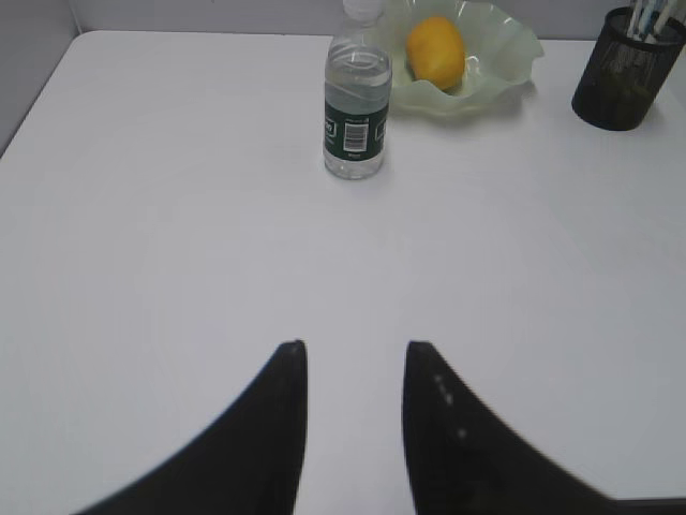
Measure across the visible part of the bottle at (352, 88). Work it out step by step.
Physical size ≈ 5.5 cm
Opposite edges: (325, 88), (389, 90)
Size in the image = √((389 - 325)² + (90 - 88)²) = 64 px
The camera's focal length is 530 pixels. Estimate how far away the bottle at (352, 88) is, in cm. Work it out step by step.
Depth = focal length · physical size / size in the image = 530 · 5.5 / 64 = 45.5 cm
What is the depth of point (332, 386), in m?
0.363
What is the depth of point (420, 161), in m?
0.529
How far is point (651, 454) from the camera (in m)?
0.342
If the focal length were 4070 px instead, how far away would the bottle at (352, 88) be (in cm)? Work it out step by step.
Depth = focal length · physical size / size in the image = 4070 · 5.5 / 64 = 349.8 cm
